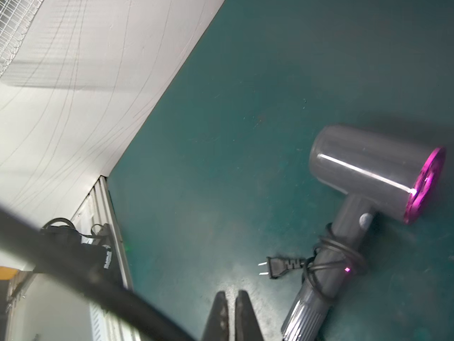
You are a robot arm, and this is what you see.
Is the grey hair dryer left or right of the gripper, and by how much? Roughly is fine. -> Right 15 cm
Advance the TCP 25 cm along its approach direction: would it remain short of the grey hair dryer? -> No
